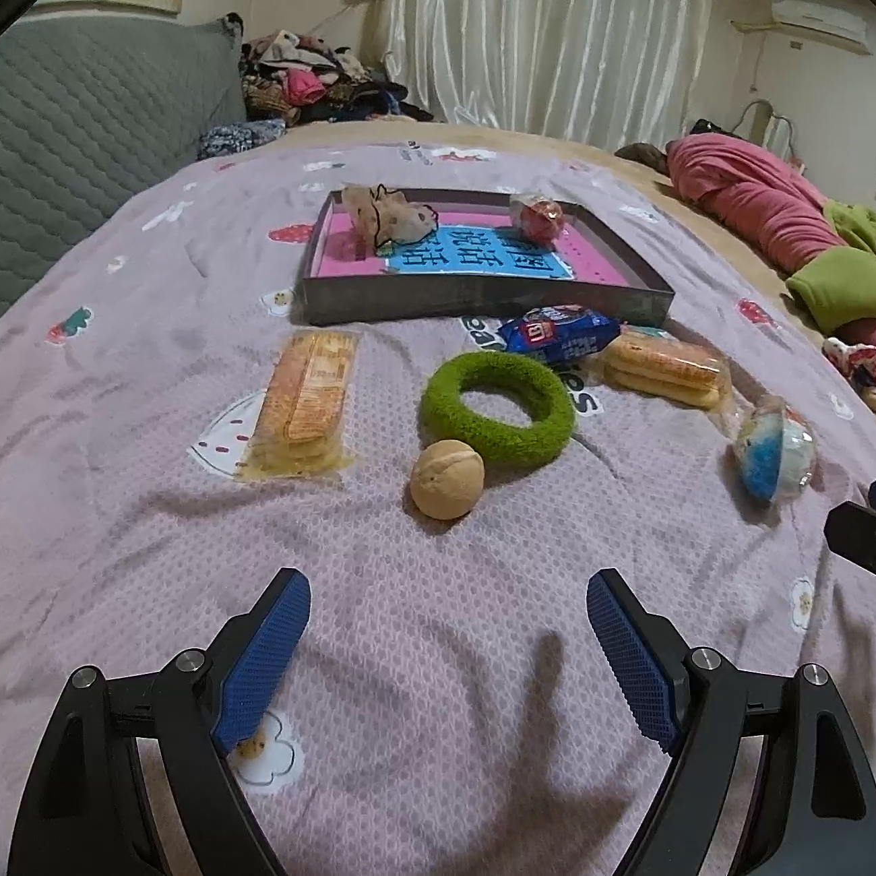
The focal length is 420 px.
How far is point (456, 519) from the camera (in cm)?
17.3
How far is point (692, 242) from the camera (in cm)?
50.6
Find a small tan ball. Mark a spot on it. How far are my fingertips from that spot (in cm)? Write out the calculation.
Where the fingertips would meet: pixel (451, 570), depth ≈ 13.1 cm
Small tan ball: pixel (449, 470), depth ≈ 16.8 cm
Ahead = object depth - fingertip depth = 16.8 - 13.1 = 3.7 cm
Right of the fingertips ≈ -0.1 cm
Down from the fingertips ≈ -3.2 cm
Total distance = √(ahead² + right² + down²) = √(3.7² + (-0.1)² + (-3.2)²) = 4.9 cm
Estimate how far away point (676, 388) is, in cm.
23.0
